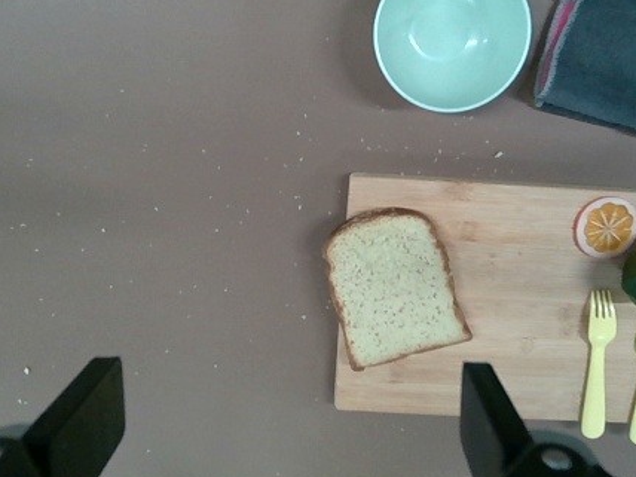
Looking at the slice seen at (x=385, y=256), how wide is it? Measure in cm. Format: JSON Answer: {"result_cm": 10.6}
